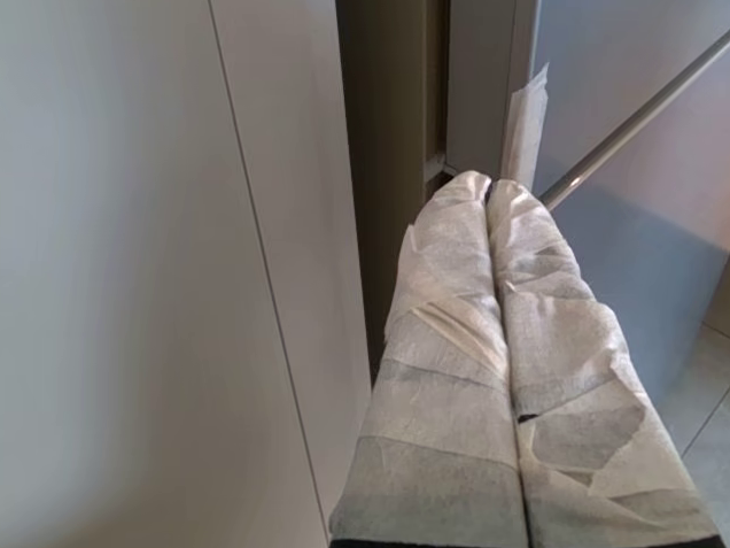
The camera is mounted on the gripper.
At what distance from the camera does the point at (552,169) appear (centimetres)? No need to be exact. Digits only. 40
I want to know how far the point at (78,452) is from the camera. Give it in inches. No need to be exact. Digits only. 13
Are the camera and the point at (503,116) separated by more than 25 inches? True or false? false
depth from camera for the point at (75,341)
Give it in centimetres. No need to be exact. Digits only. 31
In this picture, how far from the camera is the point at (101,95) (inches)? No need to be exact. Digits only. 10
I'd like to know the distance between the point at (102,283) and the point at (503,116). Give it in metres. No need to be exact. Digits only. 0.19
